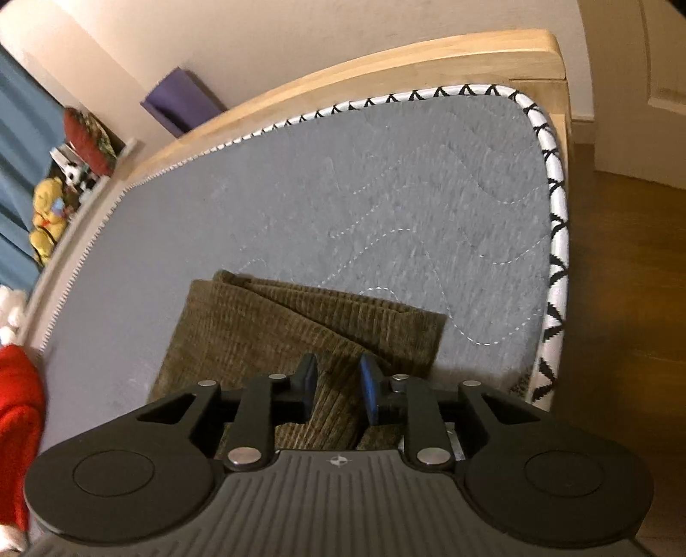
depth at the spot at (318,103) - 390mm
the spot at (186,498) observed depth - 42mm
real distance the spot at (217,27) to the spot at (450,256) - 1039mm
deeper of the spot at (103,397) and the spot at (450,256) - The spot at (103,397)
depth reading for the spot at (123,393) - 340mm
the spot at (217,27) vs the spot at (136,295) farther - The spot at (217,27)
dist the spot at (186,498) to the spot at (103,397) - 490mm
